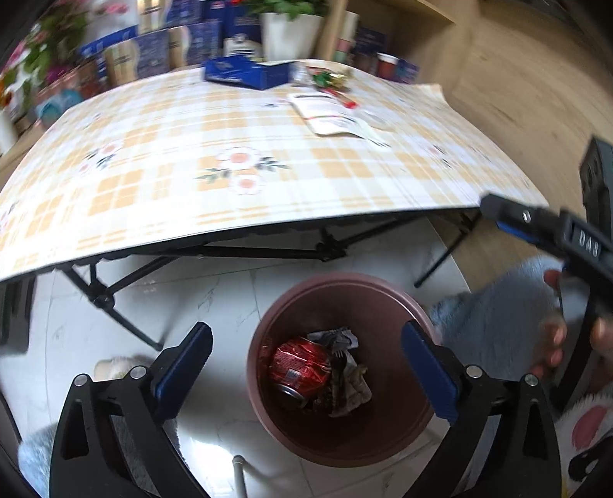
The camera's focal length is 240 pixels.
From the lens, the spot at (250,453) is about 397 millimeters away.
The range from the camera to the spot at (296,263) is 730 millimeters.
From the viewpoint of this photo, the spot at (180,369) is 72 millimeters away.
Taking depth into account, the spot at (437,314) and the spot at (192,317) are 597 millimeters apart.
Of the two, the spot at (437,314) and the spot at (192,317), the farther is the spot at (192,317).
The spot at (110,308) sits 278 millimeters from the camera.
